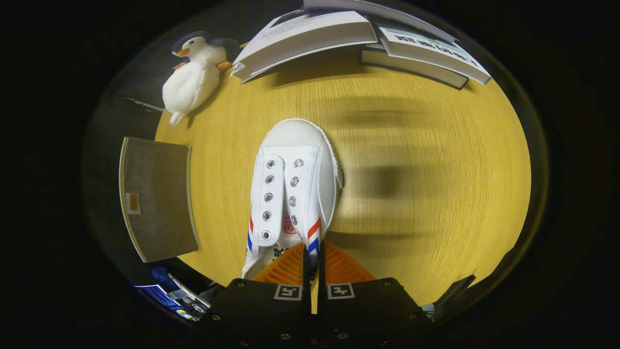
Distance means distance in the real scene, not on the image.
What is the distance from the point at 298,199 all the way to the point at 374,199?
7.8 cm

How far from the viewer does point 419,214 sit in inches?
5.51

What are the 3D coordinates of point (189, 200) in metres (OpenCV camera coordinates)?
(-0.254, 0.047, 0.247)

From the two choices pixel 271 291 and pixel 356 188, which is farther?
pixel 356 188

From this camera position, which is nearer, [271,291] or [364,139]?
[271,291]

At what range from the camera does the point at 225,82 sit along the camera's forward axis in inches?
9.19

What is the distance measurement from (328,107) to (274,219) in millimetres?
153

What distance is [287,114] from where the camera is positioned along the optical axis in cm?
18.5

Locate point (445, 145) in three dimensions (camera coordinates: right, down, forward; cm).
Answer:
(15.1, -4.6, 13.1)

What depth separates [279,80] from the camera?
193 mm

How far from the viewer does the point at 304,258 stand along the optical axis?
108mm

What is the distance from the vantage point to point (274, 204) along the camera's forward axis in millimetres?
134

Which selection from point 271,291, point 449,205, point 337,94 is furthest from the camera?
point 337,94

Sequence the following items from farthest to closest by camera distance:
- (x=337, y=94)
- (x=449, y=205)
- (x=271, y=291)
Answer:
(x=337, y=94) > (x=449, y=205) > (x=271, y=291)

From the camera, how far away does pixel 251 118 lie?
0.657ft

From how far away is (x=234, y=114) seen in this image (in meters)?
0.212

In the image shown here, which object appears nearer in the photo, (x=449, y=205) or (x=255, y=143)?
(x=449, y=205)

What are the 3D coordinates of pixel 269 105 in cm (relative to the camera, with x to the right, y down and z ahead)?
(-6.2, -12.0, 19.3)

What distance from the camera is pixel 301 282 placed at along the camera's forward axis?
7.6 cm

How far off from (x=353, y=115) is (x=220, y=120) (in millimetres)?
217

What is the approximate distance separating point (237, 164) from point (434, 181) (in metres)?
0.249

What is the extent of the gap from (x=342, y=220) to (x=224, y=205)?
17.1cm

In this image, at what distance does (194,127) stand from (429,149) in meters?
0.405
